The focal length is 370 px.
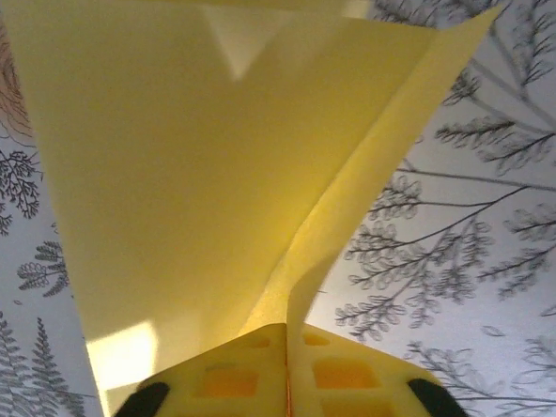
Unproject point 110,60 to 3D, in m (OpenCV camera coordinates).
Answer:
(-0.047, -0.042, 0.102)

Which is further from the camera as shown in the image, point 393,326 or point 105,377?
point 105,377

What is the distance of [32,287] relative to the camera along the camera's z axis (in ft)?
0.444

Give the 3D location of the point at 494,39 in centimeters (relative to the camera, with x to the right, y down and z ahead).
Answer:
(5.0, -3.9, 8.3)

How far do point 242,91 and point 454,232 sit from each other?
68mm

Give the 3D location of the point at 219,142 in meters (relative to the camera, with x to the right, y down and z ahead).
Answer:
(-0.016, -0.018, 0.102)

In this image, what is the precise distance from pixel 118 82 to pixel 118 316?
0.255ft

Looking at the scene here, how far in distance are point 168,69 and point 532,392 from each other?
0.453 feet

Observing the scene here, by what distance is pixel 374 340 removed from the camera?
111 mm

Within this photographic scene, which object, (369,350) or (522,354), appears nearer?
(369,350)

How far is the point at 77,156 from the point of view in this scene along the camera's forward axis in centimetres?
11.3

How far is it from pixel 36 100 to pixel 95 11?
3.4cm

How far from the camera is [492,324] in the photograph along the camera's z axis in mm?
102

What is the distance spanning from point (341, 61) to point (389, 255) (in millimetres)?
54

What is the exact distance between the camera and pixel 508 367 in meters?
0.105

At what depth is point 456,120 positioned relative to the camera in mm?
90

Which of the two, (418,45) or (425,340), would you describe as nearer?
(418,45)

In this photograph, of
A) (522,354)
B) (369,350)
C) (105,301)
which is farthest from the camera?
(105,301)

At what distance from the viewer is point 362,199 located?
0.100 meters

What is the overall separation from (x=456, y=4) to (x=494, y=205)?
0.164 feet

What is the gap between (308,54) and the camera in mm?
91

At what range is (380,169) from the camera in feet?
0.318

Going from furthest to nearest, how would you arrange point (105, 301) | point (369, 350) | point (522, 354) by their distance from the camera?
point (105, 301), point (522, 354), point (369, 350)
